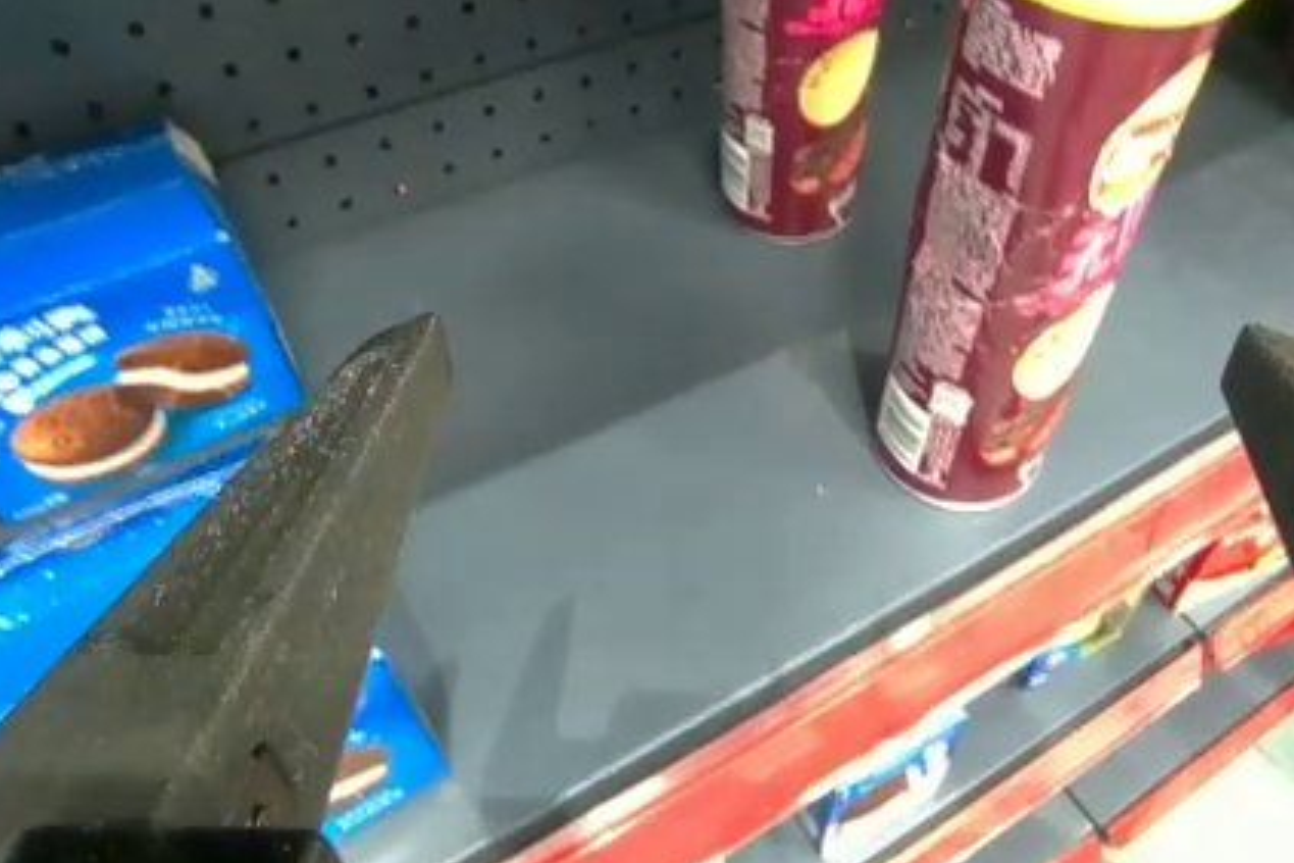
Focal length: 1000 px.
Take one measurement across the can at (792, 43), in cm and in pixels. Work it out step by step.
Physical size: about 6.2 cm
Edges: (727, 43), (877, 44)
Size in pixels = sqrt((877 - 727)^2 + (44 - 43)^2) = 150 px
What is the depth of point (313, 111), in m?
0.430
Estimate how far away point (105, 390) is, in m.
0.349
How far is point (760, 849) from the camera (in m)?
0.675
